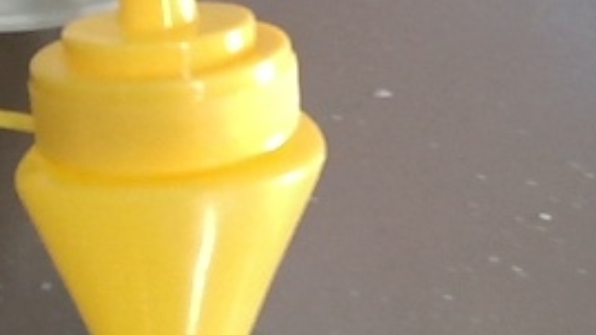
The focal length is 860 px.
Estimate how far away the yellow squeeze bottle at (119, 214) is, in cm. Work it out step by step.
Physical span: about 3.9 cm
Opposite edges: (19, 187), (279, 258)
Span in the image = sqrt((279 - 19)^2 + (258 - 187)^2) = 270 px
Distance = focal length * physical span / span in the image = 860 * 3.9 / 270 = 12.4 cm
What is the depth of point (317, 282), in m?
0.267
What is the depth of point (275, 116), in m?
0.124
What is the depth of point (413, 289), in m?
0.288
